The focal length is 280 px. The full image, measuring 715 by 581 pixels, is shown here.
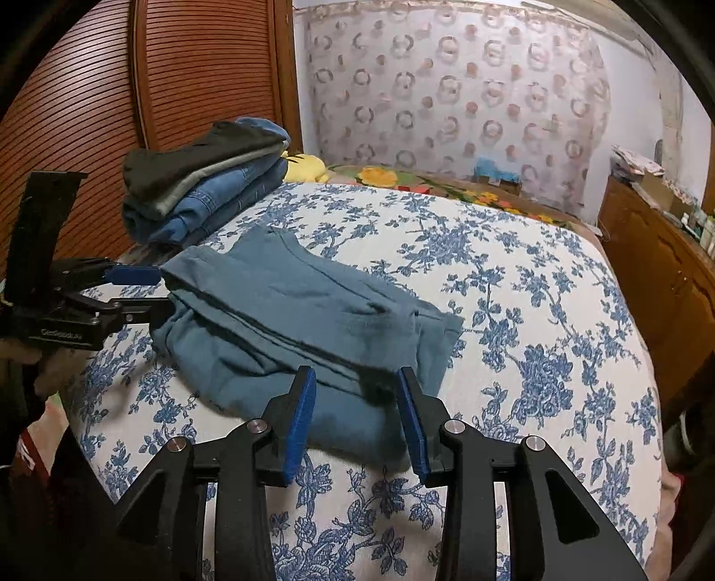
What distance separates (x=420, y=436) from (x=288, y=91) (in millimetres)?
1441

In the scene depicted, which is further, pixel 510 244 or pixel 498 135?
pixel 498 135

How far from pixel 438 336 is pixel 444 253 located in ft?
0.372

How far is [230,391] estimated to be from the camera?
0.507 ft

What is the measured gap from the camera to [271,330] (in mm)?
170

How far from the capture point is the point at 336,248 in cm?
27.9

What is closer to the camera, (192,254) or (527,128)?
(192,254)

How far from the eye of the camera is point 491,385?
161 mm

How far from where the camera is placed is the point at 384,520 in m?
0.110

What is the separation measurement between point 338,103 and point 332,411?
2210mm

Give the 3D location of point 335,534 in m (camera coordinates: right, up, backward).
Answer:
(-0.010, -0.110, -0.106)

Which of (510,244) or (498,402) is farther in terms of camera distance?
(510,244)

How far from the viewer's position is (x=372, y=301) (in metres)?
0.206

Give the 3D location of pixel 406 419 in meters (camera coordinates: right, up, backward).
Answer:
(0.018, -0.038, -0.092)

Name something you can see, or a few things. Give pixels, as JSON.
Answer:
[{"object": "slatted wardrobe door", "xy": [90, 111]}]

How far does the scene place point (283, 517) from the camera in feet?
0.370

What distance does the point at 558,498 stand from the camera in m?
0.047

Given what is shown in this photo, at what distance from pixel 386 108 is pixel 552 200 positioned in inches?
51.56
